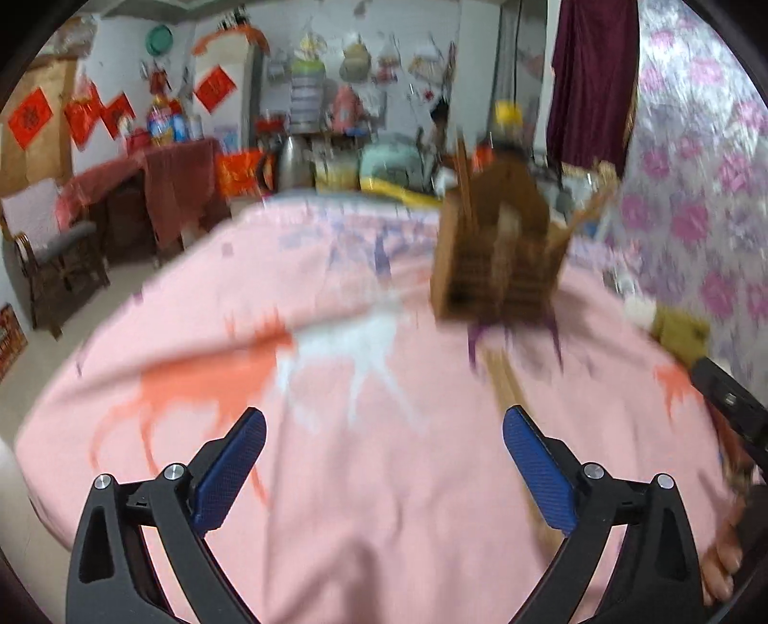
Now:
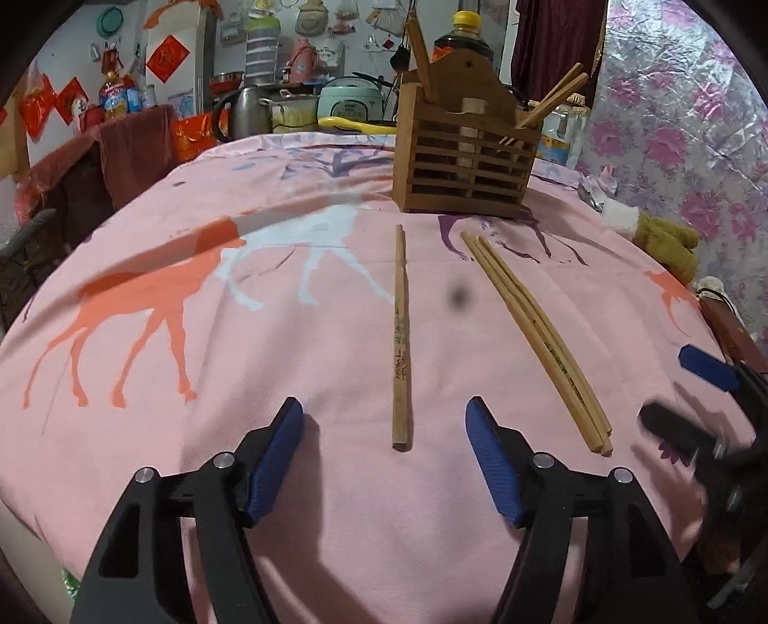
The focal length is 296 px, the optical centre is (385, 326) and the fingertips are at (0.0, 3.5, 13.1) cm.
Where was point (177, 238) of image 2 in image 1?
[233, 331]
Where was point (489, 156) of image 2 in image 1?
[520, 268]
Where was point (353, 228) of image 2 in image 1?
[393, 346]
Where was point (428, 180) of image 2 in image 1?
[462, 291]
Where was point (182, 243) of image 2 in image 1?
[239, 338]
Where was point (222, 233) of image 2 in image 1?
[276, 332]
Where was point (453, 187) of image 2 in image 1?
[484, 296]
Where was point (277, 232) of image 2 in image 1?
[327, 342]
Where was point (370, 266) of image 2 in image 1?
[407, 389]
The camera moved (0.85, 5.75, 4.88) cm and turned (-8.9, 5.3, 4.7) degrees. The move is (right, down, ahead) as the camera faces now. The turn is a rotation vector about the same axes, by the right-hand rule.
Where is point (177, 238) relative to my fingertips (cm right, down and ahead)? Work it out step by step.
In image 1: (233, 331)
Lens distortion: too large to triangulate
Depth ≈ 19.5 cm
Right of the camera ≈ -17.5 cm
Down from the camera ≈ -7.4 cm
From the fingertips = (right, down, depth) - fingertips = (-17.5, -7.4, 19.5) - (0.0, 3.5, 13.1) = (-17.5, -10.9, 6.4) cm
Would the fingertips close on that exact spot? no
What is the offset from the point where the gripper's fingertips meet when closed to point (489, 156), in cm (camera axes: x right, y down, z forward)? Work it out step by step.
In image 1: (520, 268)
Lens distortion: too large to triangulate
Depth ≈ 25.1 cm
Right of the camera ≈ 10.6 cm
Down from the camera ≈ -17.3 cm
From the fingertips = (right, down, depth) - fingertips = (10.6, -17.3, 25.1) - (0.0, 3.5, 13.1) = (10.6, -20.8, 12.0) cm
Would the fingertips close on that exact spot? no
